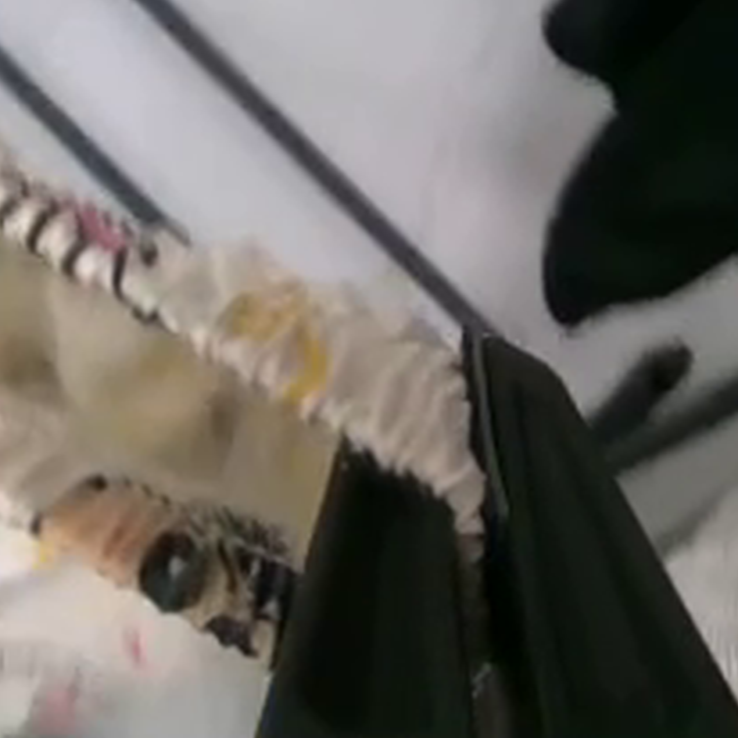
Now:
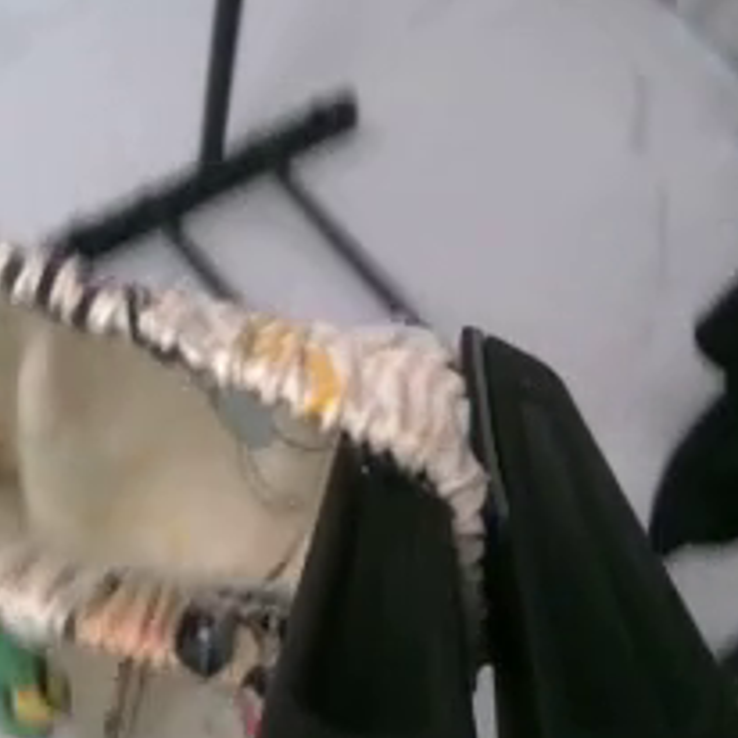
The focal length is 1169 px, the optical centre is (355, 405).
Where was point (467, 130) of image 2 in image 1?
out of view
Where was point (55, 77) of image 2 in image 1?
out of view
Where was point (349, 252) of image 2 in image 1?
out of view
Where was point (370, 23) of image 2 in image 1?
out of view
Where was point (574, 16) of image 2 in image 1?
out of view
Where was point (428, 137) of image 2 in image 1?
out of view
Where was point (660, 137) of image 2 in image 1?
out of view
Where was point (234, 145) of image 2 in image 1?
out of view
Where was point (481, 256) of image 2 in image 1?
out of view
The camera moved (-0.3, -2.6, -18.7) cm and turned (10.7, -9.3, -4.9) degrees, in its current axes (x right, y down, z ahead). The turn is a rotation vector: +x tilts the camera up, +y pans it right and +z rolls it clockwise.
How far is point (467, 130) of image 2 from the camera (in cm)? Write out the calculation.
Match in image 1: out of view, so can't triangulate
Depth ~ 135.7 cm
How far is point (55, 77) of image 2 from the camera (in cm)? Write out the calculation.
Match in image 1: out of view, so can't triangulate
Depth ~ 129.4 cm
